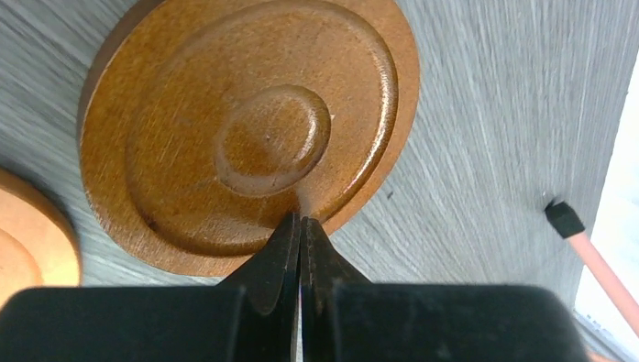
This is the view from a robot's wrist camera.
(1) Tell me if the spot at pixel 388,28 is nearer to the camera than 2 in. Yes or no?
Solution: No
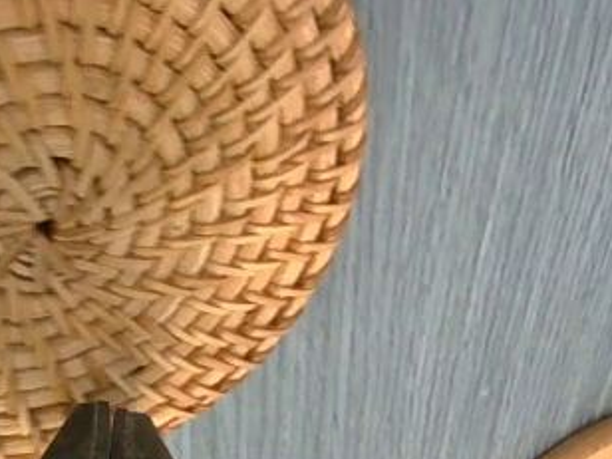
(2) Tell me if the spot at pixel 525,249 is nearer to the camera than 20 in. Yes or no?
Solution: Yes
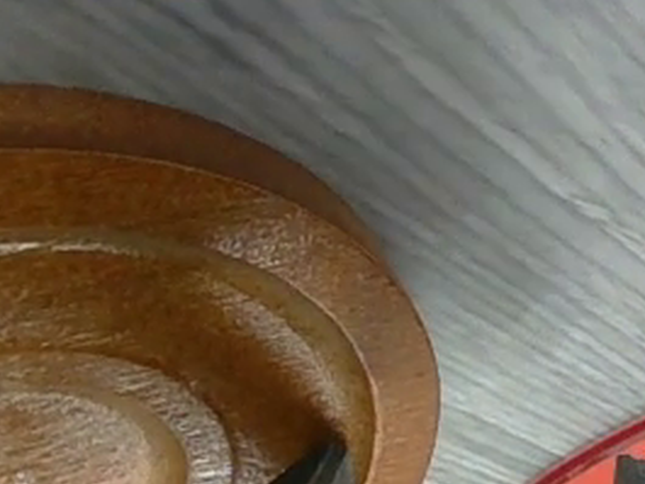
(3) Tell me if the spot at pixel 607,319 is nearer to the camera than 3 in. Yes or no?
Solution: No
